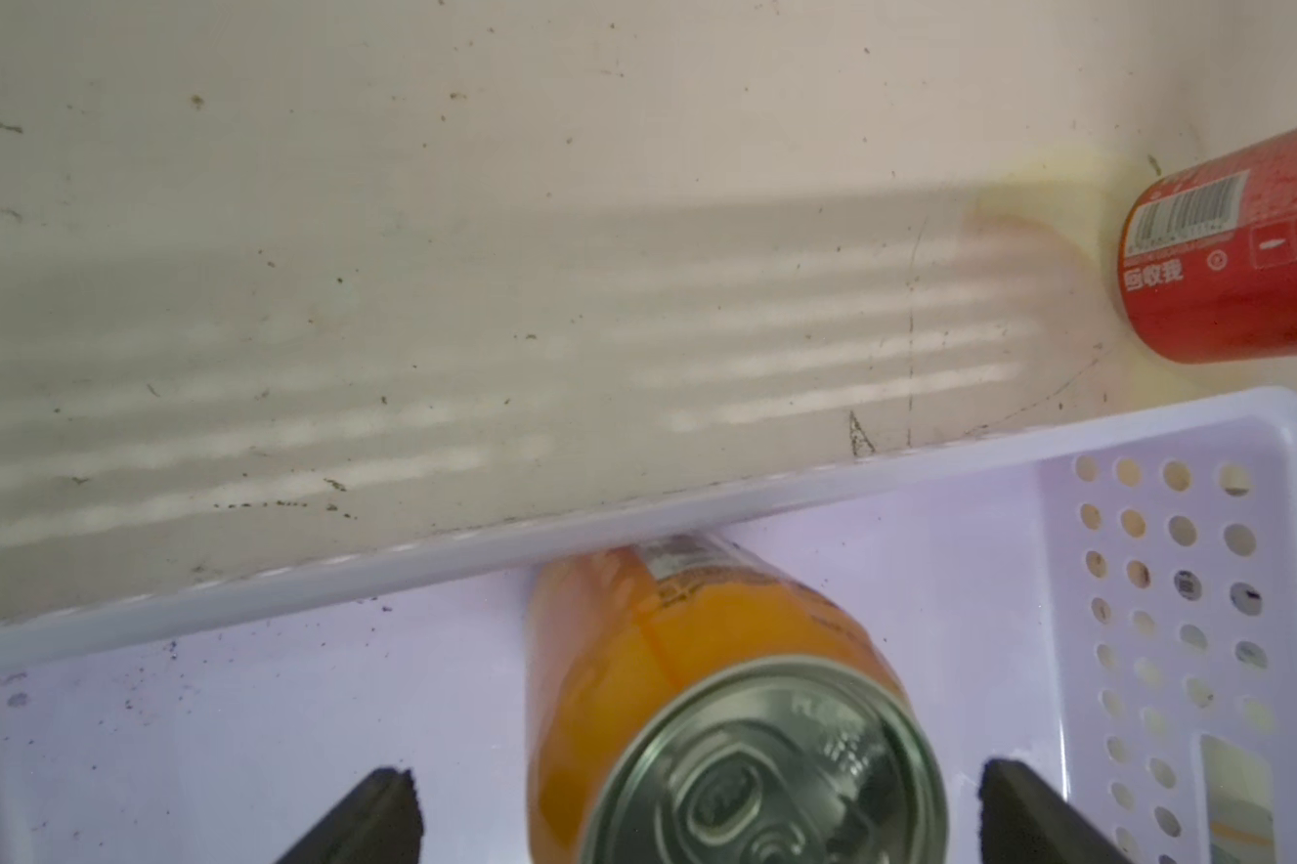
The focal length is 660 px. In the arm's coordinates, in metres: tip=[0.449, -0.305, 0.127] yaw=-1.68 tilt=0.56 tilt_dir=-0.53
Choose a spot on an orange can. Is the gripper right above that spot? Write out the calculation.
Orange can: pixel (737, 772)
Going straight down, the gripper lands at: (698, 803)
Offset right in the picture ~ 0.003 m
Offset up in the picture ~ 0.006 m
Picture right, in the arm's axes = (cos(yaw), sin(yaw)) = (cos(-1.68), sin(-1.68)) = (-0.109, -0.994)
Picture up, in the arm's axes = (-sin(yaw), cos(yaw)) = (0.994, -0.109)
Move = offset right * picture right + offset up * picture up = 0.003 * (-0.109, -0.994) + 0.006 * (0.994, -0.109) = (0.006, -0.004) m
Target = tip + move = (0.449, -0.305) + (0.006, -0.004) = (0.455, -0.309) m
Length of the move = sqrt(0.006**2 + (-0.004)**2) = 0.007 m
Lined up (within 0.02 m)? 0.007 < 0.02, so yes
